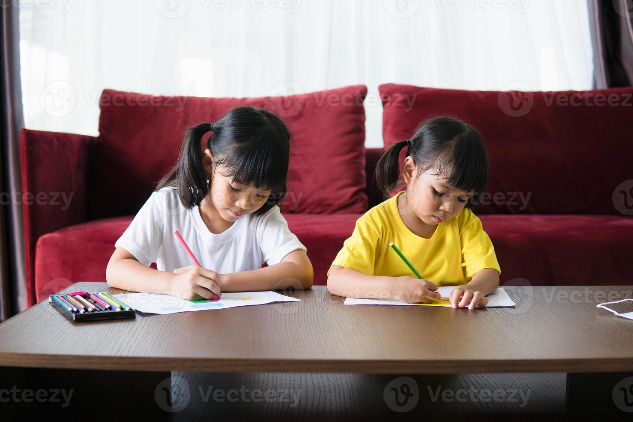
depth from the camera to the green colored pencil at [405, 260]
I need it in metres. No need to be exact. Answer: approx. 1.8 m
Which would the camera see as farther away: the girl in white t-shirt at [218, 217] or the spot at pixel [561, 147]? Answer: the spot at pixel [561, 147]
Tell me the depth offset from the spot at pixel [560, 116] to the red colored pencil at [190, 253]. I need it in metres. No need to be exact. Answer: approx. -1.2 m
